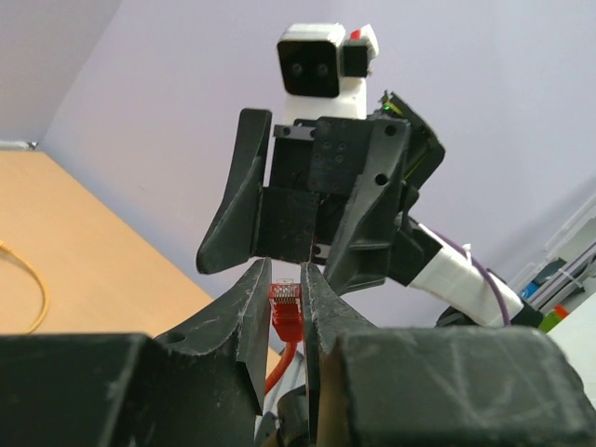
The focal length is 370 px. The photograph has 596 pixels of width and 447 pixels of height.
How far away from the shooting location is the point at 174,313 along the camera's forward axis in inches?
26.94

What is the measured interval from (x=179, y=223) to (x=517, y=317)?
666 mm

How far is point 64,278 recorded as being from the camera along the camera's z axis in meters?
0.570

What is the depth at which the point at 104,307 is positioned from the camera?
1.896ft

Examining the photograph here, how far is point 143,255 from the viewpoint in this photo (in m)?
0.764

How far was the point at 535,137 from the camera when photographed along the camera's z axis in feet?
2.326

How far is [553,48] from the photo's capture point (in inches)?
26.61

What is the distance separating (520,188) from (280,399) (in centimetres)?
61.3

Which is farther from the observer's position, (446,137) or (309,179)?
(446,137)

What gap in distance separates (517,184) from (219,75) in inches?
25.54

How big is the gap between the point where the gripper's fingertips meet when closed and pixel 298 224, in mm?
104

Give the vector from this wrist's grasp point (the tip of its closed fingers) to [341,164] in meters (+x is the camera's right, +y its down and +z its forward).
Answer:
(0.033, -0.059, 0.091)

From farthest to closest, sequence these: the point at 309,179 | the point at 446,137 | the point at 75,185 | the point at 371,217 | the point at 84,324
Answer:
the point at 75,185, the point at 446,137, the point at 84,324, the point at 309,179, the point at 371,217

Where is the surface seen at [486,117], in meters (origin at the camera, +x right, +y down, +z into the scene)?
(0.367, -0.219, 0.714)

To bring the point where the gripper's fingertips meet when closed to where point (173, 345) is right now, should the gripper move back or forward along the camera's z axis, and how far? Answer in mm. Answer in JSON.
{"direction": "back", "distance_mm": 80}

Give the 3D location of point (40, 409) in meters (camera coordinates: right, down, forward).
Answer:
(-0.022, 0.015, 0.030)

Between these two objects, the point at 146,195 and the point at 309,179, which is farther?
the point at 146,195

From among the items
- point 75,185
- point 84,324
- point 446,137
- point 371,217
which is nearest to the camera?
point 371,217

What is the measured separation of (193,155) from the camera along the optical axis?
788mm

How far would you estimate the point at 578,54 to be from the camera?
26.49 inches

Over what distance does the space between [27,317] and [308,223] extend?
448 mm

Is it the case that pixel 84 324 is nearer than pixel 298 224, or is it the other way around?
pixel 298 224

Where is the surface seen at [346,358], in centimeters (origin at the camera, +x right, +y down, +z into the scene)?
(0.4, 1.2, 3.3)

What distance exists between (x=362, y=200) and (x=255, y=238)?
8.5cm

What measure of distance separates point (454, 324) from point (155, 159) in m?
0.674

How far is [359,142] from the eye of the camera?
0.236 metres

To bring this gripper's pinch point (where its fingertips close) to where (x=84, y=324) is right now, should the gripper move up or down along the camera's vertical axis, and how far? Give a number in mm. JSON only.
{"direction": "down", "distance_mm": 124}
